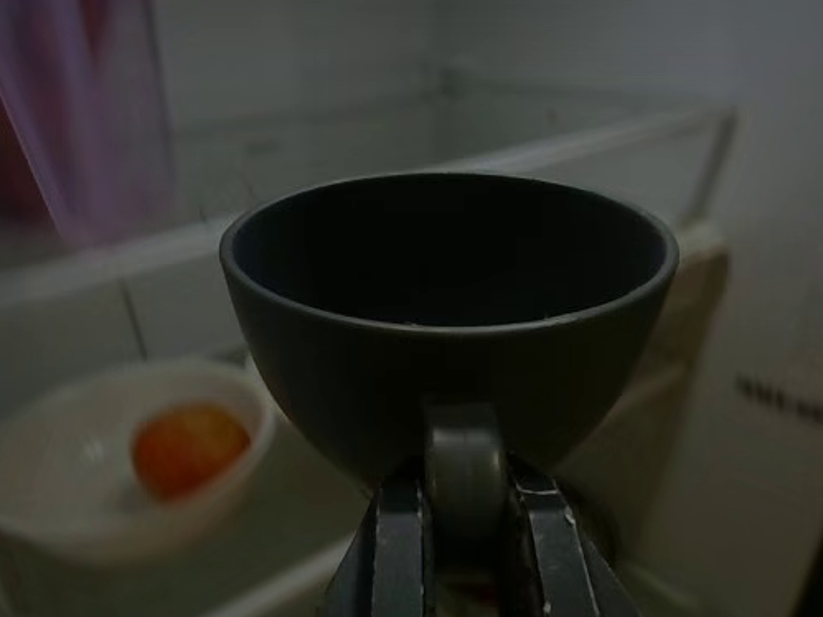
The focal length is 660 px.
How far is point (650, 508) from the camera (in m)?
0.585
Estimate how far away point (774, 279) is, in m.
0.439
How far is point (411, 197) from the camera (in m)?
0.186
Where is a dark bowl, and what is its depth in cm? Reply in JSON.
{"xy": [395, 296], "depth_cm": 19.4}
